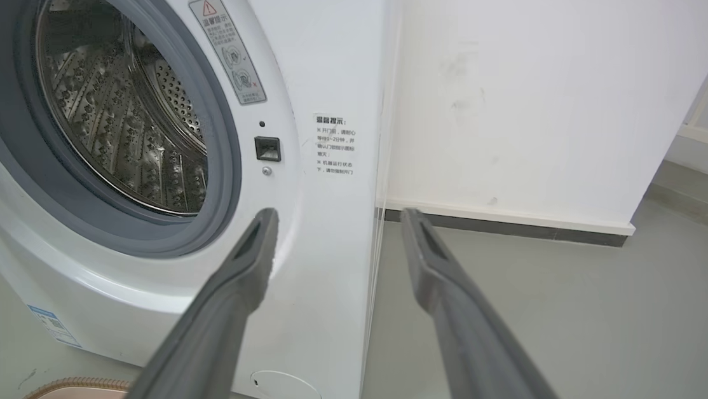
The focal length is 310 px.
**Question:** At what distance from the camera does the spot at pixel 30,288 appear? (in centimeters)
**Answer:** 46.9 cm

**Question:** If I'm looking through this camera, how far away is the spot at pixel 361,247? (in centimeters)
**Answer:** 29.8 cm

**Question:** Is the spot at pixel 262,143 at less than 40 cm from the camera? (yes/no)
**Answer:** yes

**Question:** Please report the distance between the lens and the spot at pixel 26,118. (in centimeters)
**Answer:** 36.4 cm

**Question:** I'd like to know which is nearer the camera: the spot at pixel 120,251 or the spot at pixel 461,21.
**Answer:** the spot at pixel 120,251

